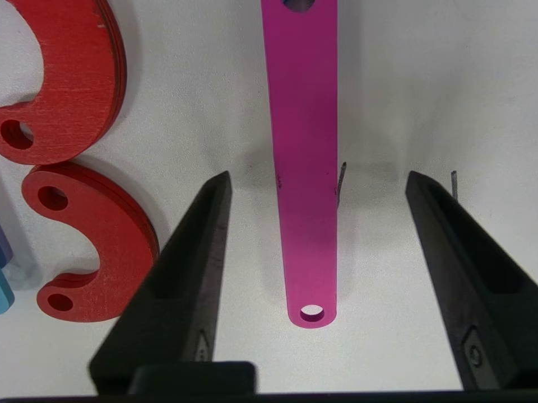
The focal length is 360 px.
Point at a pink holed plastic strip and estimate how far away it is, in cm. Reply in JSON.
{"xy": [298, 32], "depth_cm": 9.6}
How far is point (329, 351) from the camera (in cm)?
17.2
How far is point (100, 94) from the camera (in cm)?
10.6
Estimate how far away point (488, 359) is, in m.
0.075
